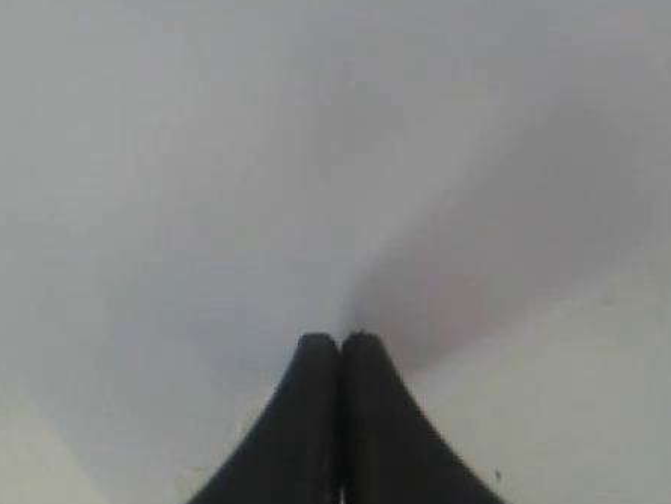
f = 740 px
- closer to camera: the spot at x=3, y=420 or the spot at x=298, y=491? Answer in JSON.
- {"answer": "spot at x=298, y=491"}
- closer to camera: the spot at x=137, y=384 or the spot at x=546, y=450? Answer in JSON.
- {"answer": "spot at x=137, y=384"}
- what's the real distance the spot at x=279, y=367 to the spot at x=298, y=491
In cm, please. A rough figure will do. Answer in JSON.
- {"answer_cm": 6}
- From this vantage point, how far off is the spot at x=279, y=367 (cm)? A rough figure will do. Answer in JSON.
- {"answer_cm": 13}
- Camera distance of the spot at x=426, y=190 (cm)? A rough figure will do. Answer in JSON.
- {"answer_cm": 13}
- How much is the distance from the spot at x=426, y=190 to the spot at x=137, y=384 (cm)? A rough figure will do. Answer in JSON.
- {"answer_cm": 6}
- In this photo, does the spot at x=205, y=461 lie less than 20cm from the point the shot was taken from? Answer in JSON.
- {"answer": true}
